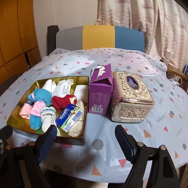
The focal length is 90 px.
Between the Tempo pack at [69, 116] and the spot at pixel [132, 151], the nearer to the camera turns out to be the spot at pixel [132, 151].
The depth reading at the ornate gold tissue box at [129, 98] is eight inches.
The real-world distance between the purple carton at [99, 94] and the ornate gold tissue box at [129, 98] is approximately three inches.
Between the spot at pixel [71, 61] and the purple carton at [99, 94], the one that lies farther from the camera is the spot at pixel [71, 61].
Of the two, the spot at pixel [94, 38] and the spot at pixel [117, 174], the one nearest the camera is the spot at pixel [117, 174].
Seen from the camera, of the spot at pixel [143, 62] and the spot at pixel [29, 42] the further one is the spot at pixel [29, 42].
